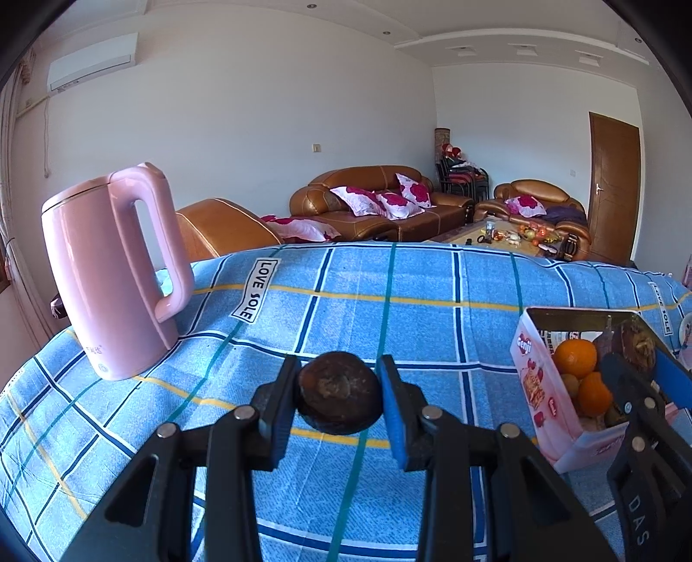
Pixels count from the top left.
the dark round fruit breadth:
3.4 cm
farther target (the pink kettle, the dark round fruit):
the pink kettle
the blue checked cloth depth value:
26.9 cm
